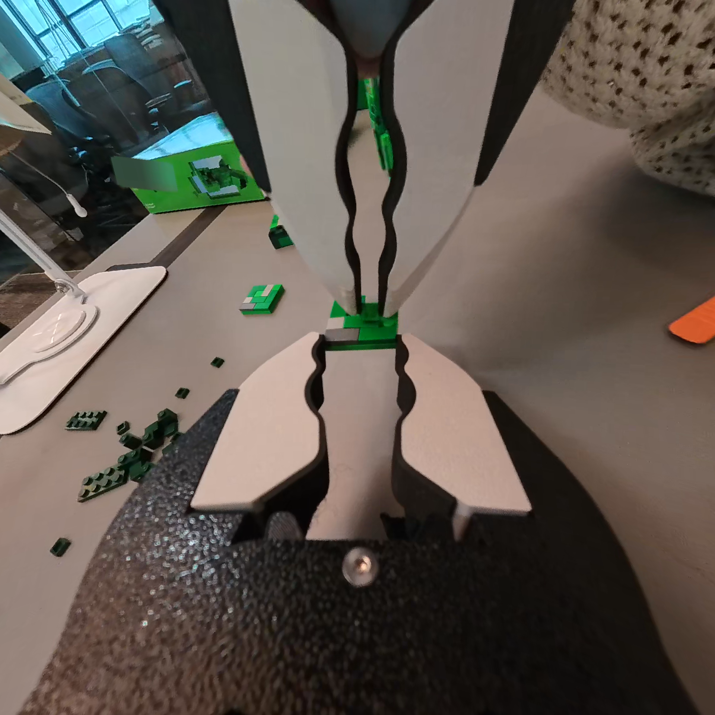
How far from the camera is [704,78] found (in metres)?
0.149

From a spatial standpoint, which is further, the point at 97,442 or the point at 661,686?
the point at 97,442

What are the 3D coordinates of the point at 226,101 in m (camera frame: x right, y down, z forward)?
(-0.035, -0.068, 0.080)

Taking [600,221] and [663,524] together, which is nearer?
[663,524]

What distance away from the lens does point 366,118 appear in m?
0.546

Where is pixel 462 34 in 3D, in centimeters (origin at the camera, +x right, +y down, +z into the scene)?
(2.5, -7.6, 7.0)

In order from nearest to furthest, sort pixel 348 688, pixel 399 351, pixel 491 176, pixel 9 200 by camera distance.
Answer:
1. pixel 348 688
2. pixel 399 351
3. pixel 491 176
4. pixel 9 200

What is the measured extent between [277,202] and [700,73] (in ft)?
0.725

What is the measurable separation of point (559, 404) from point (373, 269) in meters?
0.177

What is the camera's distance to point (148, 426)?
0.212 m

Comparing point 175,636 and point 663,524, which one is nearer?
point 175,636

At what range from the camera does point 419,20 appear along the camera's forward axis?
0.226ft

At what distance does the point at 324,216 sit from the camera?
0.319 feet

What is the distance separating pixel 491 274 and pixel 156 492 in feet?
0.769

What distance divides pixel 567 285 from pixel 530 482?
0.184 meters

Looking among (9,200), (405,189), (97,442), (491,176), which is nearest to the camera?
(405,189)

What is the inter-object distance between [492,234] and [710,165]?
0.425 feet

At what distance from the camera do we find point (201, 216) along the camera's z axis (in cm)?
46.6

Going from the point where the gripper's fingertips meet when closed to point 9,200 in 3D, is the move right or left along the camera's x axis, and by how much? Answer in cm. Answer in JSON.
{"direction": "left", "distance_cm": 259.7}

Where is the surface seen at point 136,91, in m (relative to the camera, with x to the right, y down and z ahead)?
(-2.053, -2.470, 2.781)

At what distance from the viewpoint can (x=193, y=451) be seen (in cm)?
7.3

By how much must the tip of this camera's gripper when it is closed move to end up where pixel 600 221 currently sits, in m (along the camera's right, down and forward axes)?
(0.184, -0.094, 0.084)

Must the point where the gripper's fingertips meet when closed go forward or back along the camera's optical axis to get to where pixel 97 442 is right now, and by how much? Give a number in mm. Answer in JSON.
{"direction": "forward", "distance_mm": 83}

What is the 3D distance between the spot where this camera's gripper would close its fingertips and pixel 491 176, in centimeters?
27.9

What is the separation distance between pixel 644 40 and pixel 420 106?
0.531 ft

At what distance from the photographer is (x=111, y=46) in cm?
289.7

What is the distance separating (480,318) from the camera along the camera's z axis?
0.203m
